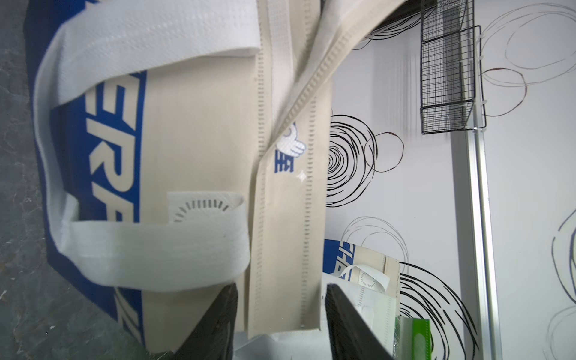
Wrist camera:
in-hand camera vertical offset from the gripper axis to the white carry strap at [123, 38] - 9.9 centimeters up
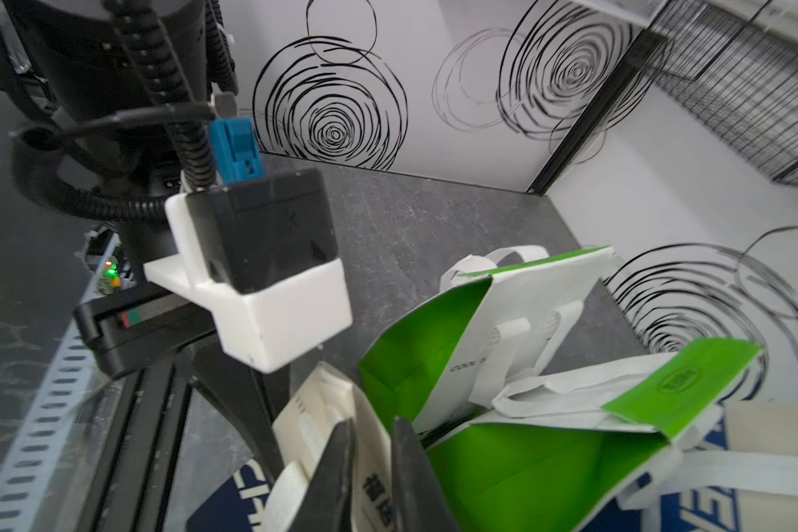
in-hand camera vertical offset from the gripper axis to the bag at [590, 439] - 12.0 centimeters down
